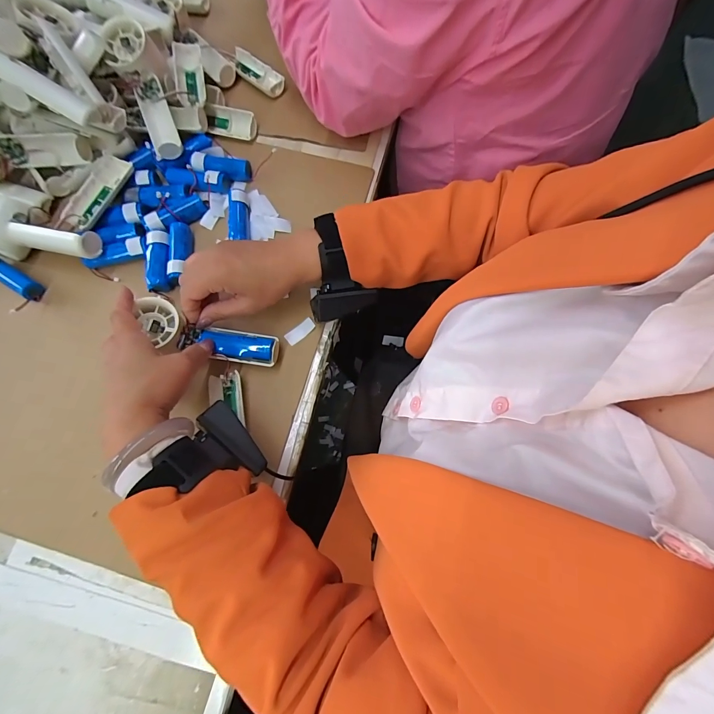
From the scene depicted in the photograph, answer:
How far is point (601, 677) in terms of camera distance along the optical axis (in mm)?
109

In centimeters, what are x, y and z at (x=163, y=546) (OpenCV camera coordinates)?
(-12.2, 11.9, 21.8)

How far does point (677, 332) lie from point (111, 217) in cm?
52.1

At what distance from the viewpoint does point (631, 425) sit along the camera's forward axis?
5.47 inches

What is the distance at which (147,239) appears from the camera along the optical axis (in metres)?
0.40

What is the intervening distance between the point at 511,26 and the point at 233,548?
16.65 inches

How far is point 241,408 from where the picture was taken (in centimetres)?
35.4

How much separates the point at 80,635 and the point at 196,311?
311mm

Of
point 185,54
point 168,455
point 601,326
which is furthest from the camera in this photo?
point 185,54

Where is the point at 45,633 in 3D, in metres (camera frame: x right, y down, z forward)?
(-0.279, 0.248, 0.311)

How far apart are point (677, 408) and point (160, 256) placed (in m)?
0.45

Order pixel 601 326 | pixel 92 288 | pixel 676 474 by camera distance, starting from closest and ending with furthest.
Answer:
pixel 676 474
pixel 601 326
pixel 92 288

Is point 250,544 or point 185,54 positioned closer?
point 250,544

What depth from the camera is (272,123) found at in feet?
1.51

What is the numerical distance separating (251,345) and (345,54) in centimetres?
29.0

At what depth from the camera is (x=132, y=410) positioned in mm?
252

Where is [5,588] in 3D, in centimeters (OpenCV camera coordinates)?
(-32.6, 21.5, 32.2)

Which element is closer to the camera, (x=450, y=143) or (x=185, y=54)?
(x=450, y=143)

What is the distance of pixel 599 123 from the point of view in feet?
1.13

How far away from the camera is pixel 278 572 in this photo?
225 mm

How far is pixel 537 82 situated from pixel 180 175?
39.2cm

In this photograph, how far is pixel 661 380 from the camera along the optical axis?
0.14m

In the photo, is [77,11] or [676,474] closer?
[676,474]
